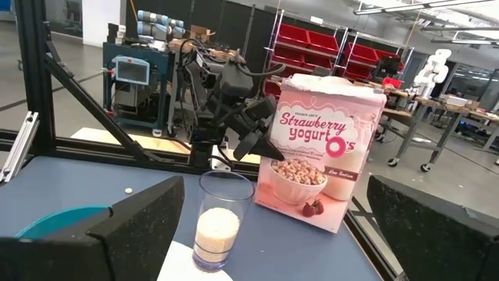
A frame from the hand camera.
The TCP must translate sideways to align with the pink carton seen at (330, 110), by 14.2 centimeters right.
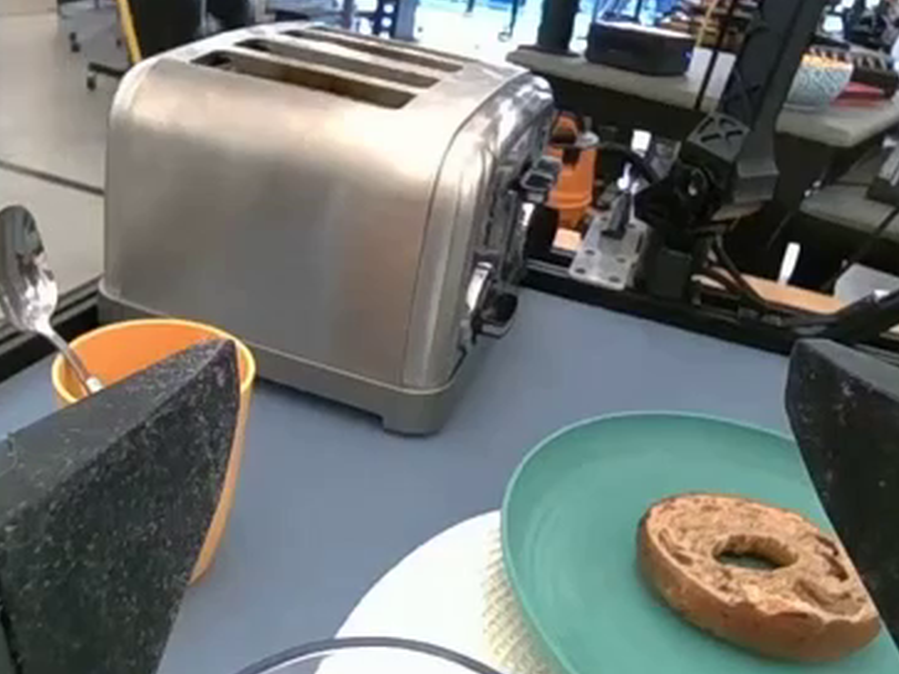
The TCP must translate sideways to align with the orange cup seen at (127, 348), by 15.5 centimeters left.
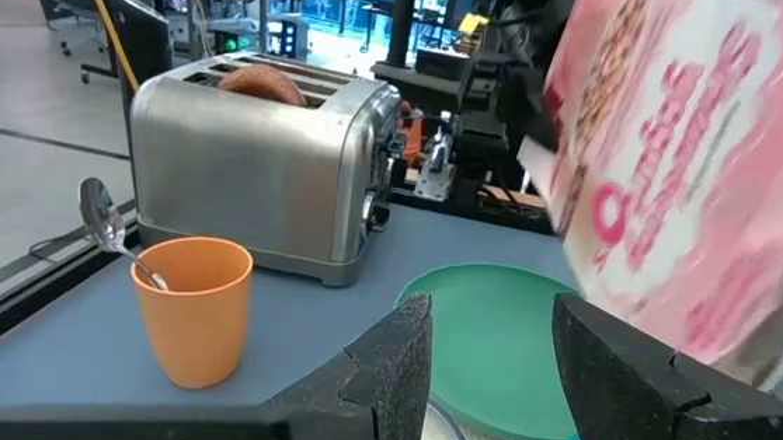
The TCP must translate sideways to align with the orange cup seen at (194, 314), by 19.2 centimeters left.
